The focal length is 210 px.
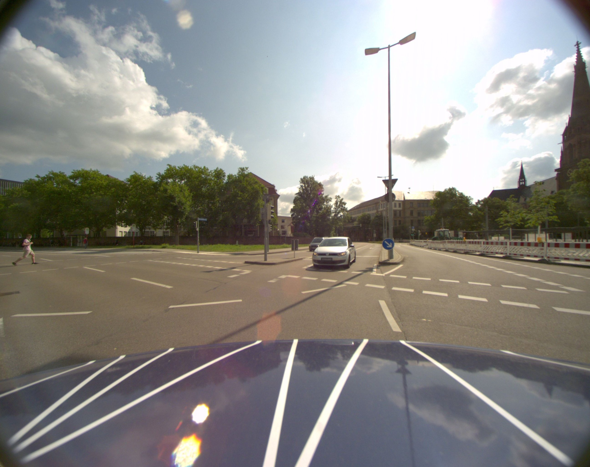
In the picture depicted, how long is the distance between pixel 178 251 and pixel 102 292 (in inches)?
694

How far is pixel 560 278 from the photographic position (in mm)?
7550

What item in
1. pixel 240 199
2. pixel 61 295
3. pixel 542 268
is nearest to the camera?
pixel 61 295

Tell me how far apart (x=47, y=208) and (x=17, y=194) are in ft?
21.9

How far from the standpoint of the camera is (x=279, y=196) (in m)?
66.2

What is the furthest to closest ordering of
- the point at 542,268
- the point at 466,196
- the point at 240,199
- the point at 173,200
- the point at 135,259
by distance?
1. the point at 466,196
2. the point at 240,199
3. the point at 173,200
4. the point at 135,259
5. the point at 542,268

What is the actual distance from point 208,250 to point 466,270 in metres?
23.2

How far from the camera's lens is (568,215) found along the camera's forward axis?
237 ft

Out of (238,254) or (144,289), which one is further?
(238,254)

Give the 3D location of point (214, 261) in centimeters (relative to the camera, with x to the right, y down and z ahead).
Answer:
(-558, 174, 1421)

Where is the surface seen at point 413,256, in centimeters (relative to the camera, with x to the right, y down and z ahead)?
(895, 154, 1578)

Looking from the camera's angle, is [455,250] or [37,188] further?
[37,188]

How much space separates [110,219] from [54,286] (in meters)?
57.4

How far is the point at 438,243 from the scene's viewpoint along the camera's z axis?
2486 cm

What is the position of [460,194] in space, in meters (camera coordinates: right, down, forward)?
(60.72, -15.24, 76.69)

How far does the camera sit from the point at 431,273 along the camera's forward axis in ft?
27.9

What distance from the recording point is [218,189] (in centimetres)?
4811

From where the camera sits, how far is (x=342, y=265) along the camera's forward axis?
30.0 feet

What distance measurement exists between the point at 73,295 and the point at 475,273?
46.5 ft

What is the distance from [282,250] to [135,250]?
1892cm

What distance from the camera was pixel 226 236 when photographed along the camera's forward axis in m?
50.8

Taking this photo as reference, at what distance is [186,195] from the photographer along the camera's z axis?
3366 cm

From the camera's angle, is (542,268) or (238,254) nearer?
(542,268)
